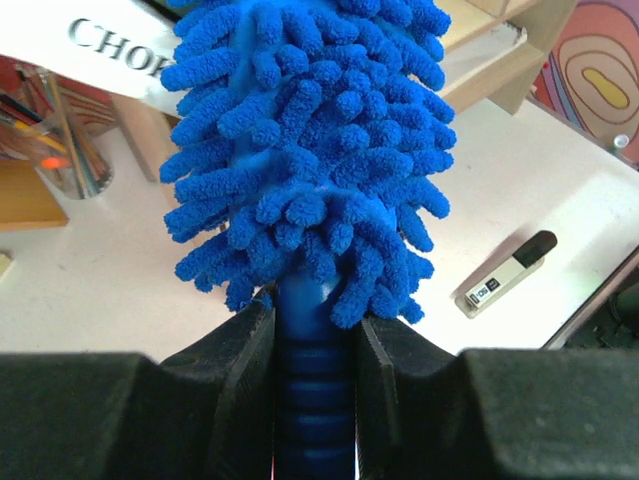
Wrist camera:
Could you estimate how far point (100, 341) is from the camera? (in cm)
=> 49.8 centimetres
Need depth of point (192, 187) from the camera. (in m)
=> 0.110 metres
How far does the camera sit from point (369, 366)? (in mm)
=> 85 millimetres
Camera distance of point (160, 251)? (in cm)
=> 56.1 centimetres
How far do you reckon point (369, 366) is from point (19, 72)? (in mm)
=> 651 millimetres
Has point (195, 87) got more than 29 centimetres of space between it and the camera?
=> no
